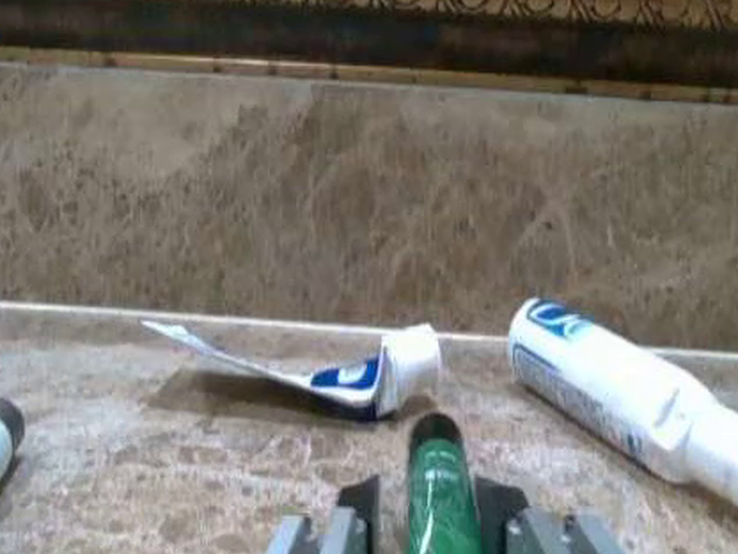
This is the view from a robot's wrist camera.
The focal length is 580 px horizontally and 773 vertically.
Prompt: Depth-wise, the flattened blue-and-white tube at pixel (353, 380) or pixel (23, 23): which comes first? Answer in a sentence.
Response: The closer one is the flattened blue-and-white tube at pixel (353, 380).

Prompt: Taking 0.7 m as the threshold, is pixel (462, 292) beyond it from the camera?
Response: No

Prompt: How far away does pixel (641, 242) sit from the point where this was shot? Tell me briefly.
Response: About 0.366 m.

